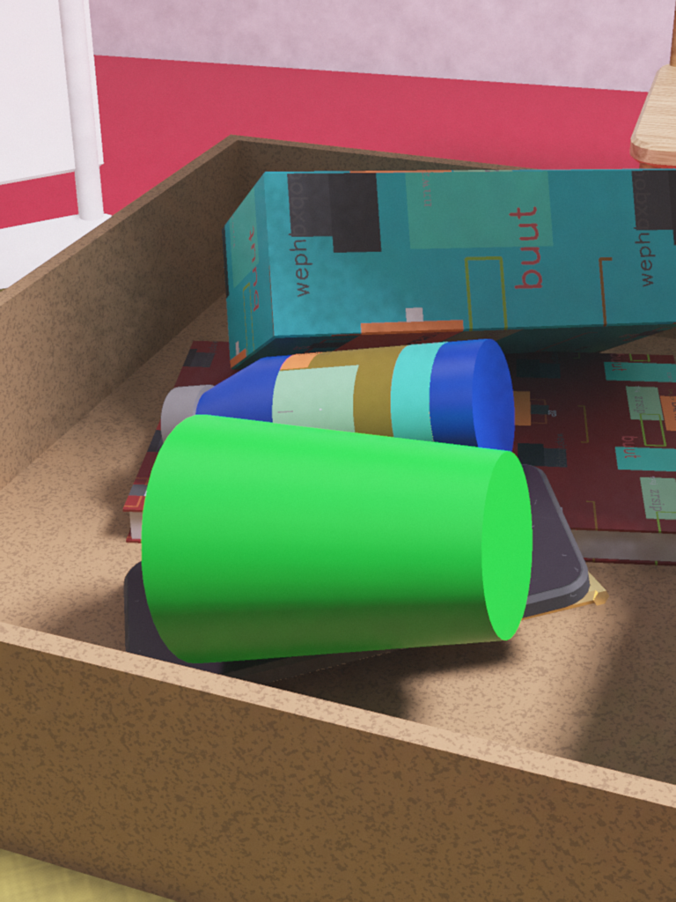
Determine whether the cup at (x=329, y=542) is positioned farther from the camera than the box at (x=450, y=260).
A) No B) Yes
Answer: A)
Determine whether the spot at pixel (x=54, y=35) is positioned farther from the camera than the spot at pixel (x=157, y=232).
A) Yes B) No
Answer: A)
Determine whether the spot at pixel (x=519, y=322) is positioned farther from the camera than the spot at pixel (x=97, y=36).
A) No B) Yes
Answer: A)
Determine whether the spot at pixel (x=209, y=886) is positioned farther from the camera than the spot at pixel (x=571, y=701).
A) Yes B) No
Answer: B)
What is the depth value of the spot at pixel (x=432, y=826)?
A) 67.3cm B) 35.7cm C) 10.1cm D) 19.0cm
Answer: B)
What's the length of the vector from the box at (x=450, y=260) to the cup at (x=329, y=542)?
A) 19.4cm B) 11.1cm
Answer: A)
